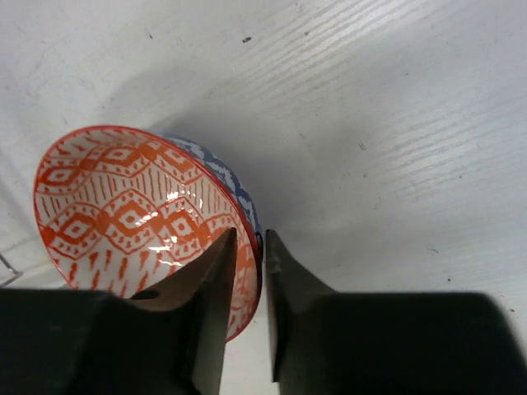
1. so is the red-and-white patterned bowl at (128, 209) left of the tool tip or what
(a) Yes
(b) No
a
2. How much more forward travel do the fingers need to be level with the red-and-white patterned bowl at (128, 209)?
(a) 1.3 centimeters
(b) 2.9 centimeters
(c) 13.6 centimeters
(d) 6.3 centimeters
b
